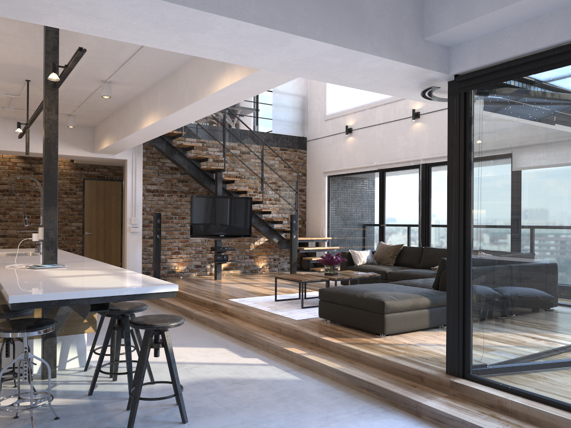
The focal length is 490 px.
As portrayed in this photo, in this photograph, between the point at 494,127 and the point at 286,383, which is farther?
the point at 286,383

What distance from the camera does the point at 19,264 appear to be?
154 inches

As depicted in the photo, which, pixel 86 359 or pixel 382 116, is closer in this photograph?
pixel 86 359

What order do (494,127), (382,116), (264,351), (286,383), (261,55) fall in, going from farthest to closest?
(382,116), (264,351), (286,383), (494,127), (261,55)

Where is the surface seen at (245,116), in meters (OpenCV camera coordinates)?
(-0.84, -2.19, 10.27)

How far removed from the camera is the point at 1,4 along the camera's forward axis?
7.46ft

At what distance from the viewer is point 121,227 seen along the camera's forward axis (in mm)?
10520

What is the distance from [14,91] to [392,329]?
17.6ft

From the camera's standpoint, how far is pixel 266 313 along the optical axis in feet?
18.7

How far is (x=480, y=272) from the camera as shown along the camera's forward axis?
3.29m

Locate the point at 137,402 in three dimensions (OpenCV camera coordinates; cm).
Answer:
(-90, 111, 302)

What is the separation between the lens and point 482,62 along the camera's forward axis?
122 inches

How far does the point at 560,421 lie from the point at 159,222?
719 cm

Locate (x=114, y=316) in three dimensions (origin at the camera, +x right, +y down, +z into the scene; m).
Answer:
(-1.26, 0.70, 3.64)

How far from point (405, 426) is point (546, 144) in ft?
6.26

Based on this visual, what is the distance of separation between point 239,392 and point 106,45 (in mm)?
3275

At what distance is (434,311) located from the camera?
4861 millimetres

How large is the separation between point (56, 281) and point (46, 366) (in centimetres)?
146

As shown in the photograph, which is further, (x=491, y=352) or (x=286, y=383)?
(x=286, y=383)

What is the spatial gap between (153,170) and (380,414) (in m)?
6.97

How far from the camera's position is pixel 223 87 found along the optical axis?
14.1ft

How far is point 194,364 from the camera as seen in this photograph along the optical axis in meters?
4.34

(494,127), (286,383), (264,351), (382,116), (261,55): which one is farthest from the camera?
(382,116)
